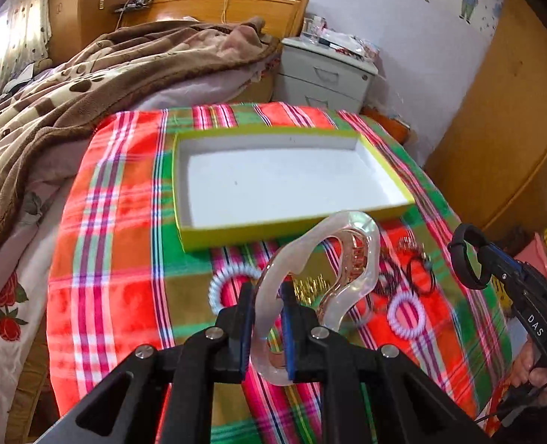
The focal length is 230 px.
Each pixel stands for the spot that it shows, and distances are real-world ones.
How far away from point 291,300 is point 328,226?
41 millimetres

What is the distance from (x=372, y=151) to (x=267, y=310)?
0.307 m

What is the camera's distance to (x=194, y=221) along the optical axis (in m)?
0.213

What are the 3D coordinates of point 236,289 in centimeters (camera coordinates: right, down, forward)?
(-3.1, 5.6, 18.3)

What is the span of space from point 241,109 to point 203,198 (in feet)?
0.704

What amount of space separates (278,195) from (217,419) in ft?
0.739

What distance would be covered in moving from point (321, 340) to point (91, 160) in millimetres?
336

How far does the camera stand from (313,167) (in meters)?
0.301

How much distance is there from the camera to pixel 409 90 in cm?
101.5

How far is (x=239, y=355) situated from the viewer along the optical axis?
66mm

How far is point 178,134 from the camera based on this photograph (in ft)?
0.812

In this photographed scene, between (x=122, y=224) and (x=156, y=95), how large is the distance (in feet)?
1.314

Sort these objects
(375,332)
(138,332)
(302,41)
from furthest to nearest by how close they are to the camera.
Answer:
(302,41), (375,332), (138,332)

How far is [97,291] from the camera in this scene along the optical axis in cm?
14.7

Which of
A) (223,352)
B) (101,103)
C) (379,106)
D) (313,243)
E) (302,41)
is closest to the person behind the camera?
(223,352)

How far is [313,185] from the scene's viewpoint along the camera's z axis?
278 mm

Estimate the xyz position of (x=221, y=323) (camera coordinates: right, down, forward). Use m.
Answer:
(-0.020, 0.040, 0.083)

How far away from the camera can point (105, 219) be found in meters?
0.191

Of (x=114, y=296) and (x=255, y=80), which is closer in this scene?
(x=114, y=296)

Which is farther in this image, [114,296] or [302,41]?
[302,41]

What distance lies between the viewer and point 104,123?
28.1cm

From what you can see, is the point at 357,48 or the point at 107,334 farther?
the point at 357,48

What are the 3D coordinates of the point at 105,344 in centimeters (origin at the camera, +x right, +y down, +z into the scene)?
(-13.1, 9.5, 12.4)
